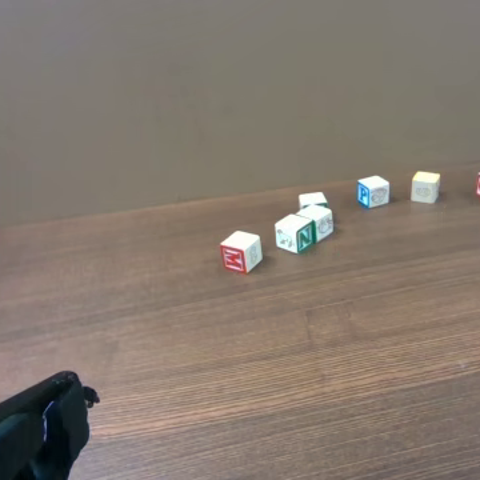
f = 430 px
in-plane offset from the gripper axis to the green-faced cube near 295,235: 0.3 cm left, then 12.4 cm down.
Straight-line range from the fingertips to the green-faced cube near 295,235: 36.6 cm.
